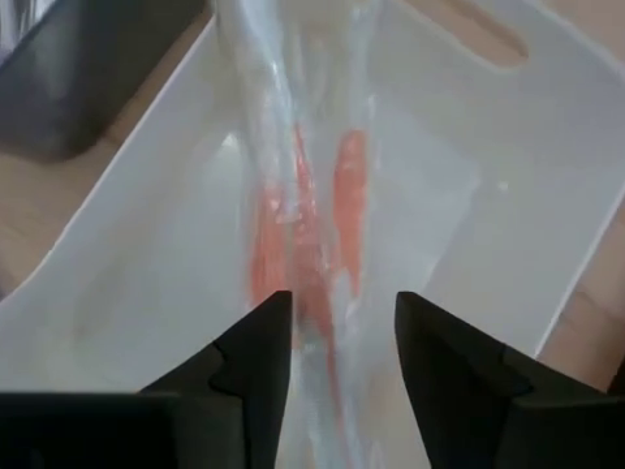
depth at the white bin near column 565, row 183 = 21.3 centimeters
pixel column 442, row 153 distance from viewpoint = 20.4 centimeters
camera range to pixel column 397, row 280 = 19.8 centimeters
depth at pixel column 283, row 357 = 8.6 centimeters
camera range to pixel column 619, row 117 = 22.2 centimeters
distance camera to pixel column 218, row 228 = 18.6 centimeters
